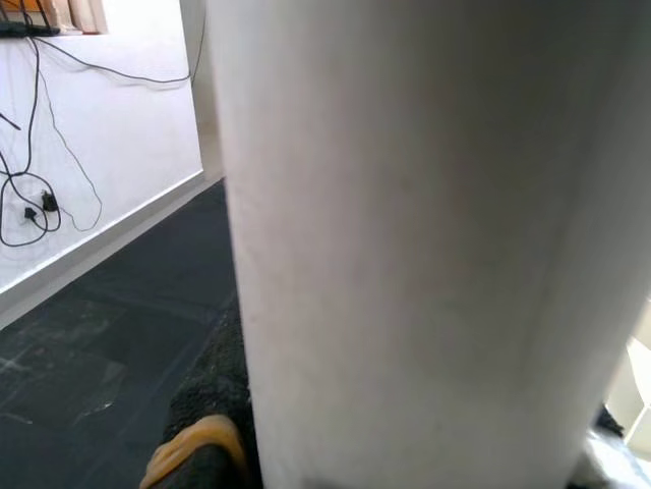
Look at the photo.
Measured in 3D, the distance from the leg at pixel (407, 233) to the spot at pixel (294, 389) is 2.8 cm.
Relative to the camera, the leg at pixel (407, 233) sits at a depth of 4.4 cm.
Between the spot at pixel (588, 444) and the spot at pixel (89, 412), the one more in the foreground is the spot at pixel (588, 444).
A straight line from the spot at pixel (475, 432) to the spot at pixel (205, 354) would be 4.4 cm long.
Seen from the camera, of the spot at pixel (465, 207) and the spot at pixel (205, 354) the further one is the spot at pixel (205, 354).
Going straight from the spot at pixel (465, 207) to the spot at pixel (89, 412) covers 29.4 cm.
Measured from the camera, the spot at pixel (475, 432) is 5.4 cm away.
